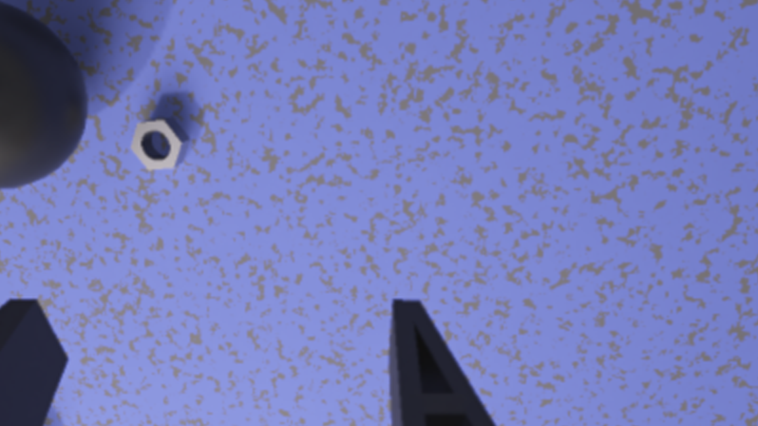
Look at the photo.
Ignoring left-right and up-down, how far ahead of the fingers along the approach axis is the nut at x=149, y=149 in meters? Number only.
0.104

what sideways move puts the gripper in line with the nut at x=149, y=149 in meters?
0.047 to the left

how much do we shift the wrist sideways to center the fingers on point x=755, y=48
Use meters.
0.143 to the right

